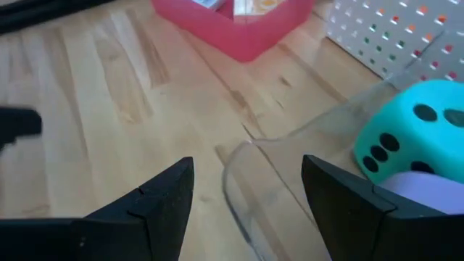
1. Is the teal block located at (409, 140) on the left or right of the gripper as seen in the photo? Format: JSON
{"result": "right"}
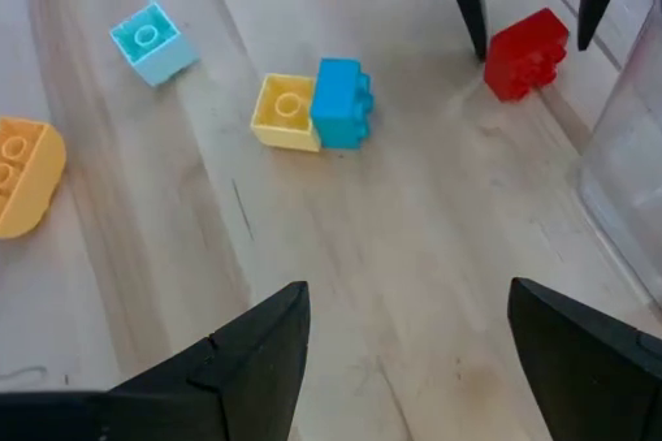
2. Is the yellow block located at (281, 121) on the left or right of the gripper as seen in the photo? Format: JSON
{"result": "left"}
